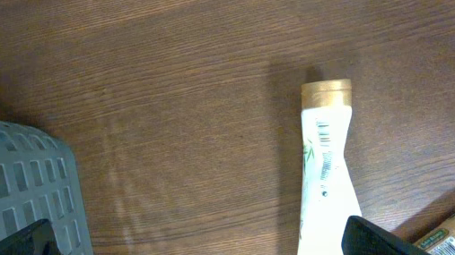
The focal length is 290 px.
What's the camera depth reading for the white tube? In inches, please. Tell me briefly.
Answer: It's roughly 12 inches from the lens.
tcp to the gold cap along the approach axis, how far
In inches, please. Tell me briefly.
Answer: It's 8 inches.
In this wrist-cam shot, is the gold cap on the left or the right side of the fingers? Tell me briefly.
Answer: Right!
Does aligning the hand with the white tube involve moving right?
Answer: Yes
